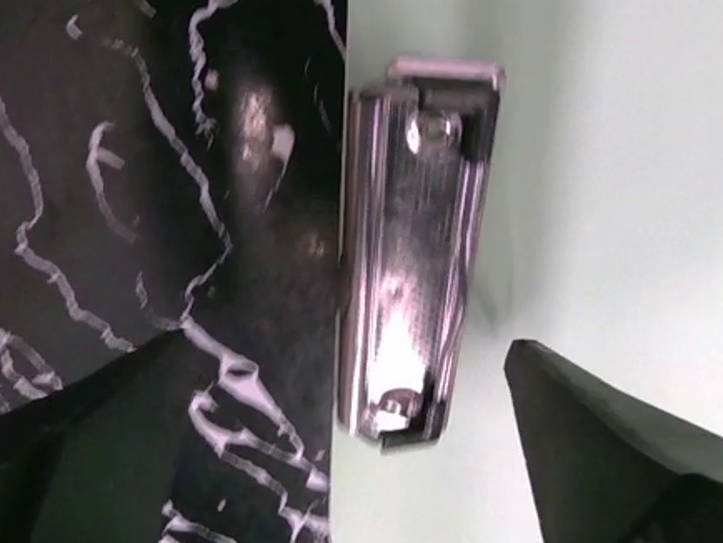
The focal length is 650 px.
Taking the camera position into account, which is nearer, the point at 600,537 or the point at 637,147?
the point at 600,537

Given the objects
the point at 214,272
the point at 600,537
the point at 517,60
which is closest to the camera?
the point at 600,537

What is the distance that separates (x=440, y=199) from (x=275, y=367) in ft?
0.214

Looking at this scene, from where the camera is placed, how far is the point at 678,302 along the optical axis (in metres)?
0.153

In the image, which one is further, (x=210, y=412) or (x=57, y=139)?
(x=210, y=412)

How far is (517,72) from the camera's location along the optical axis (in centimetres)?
12.4

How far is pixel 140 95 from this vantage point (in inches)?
5.06

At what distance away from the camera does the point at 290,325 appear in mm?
161

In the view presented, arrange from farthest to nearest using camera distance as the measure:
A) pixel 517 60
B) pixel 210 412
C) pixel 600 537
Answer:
1. pixel 210 412
2. pixel 517 60
3. pixel 600 537

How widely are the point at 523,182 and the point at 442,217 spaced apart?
0.019 meters

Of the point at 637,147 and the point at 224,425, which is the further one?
the point at 224,425

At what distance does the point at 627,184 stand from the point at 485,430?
7.8 centimetres

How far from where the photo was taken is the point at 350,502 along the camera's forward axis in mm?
197

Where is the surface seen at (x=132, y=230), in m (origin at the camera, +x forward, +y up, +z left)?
(0.146, 0.009, 0.052)

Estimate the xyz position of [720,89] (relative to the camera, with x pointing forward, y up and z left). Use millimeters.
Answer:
(125, 35, -70)

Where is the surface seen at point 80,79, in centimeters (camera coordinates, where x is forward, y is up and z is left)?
(12.7, 3.8, 5.5)

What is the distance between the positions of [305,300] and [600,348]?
7.4 cm

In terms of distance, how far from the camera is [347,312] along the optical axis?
0.501 ft

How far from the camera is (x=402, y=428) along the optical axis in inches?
6.55

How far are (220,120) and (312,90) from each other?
0.020 metres

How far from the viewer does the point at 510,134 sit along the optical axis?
131 mm

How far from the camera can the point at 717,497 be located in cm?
6.7

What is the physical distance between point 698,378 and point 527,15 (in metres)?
0.105
